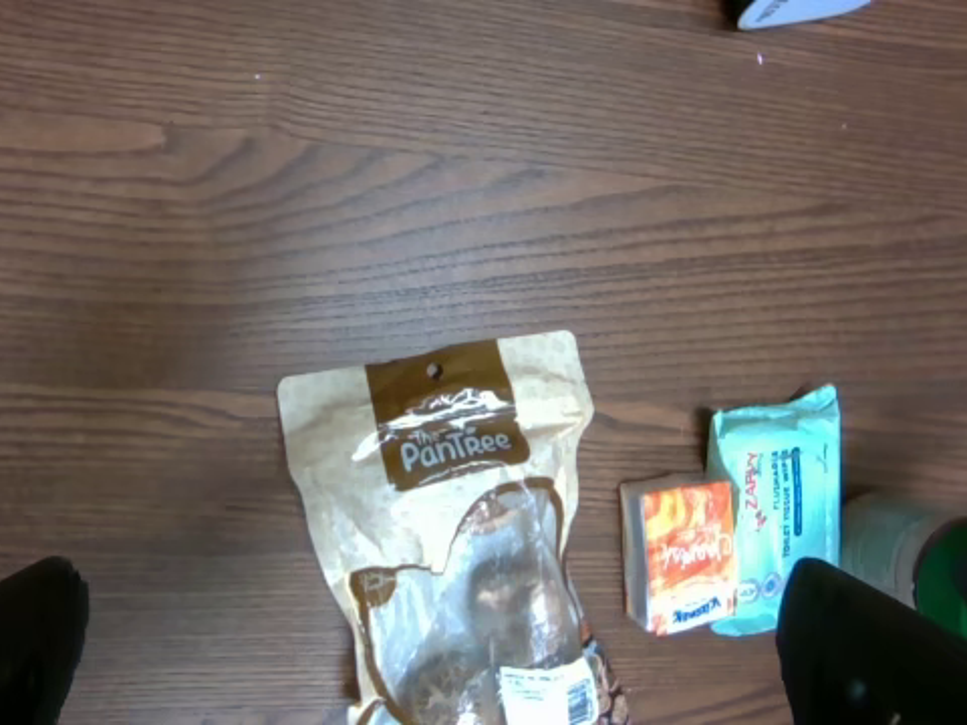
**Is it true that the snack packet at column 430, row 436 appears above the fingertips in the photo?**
Yes.

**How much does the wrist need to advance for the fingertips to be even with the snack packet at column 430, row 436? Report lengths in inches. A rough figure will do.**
I'd say 8 inches.

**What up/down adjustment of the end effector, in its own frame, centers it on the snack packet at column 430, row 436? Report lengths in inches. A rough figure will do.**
It's 4 inches down.

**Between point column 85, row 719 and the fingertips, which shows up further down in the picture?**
Point column 85, row 719 is further down in the picture.

